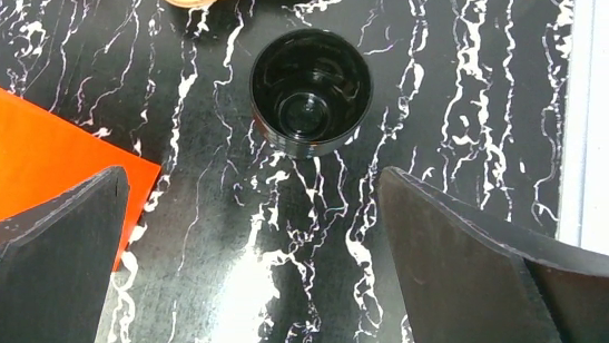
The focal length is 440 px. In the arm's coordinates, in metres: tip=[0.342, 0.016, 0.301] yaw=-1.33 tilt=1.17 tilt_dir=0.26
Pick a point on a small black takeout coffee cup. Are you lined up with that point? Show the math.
Small black takeout coffee cup: pixel (311, 78)
Where the gripper would land if lowered vertically: (268, 225)
Error right in the picture ≈ 0.040 m
Error up in the picture ≈ 0.119 m
Picture right, in the arm's axes = (cos(yaw), sin(yaw)) = (cos(-1.33), sin(-1.33)) = (0.238, -0.971)
Picture up, in the arm's axes = (-sin(yaw), cos(yaw)) = (0.971, 0.238)
Move = error right * picture right + error up * picture up = 0.040 * (0.238, -0.971) + 0.119 * (0.971, 0.238) = (0.125, -0.011) m
New position = tip + move = (0.342, 0.016) + (0.125, -0.011) = (0.467, 0.005) m
Length of the move = sqrt(0.125^2 + (-0.011)^2) = 0.125 m
Lined up (within 0.02 m)? 0.125 >= 0.02, so no
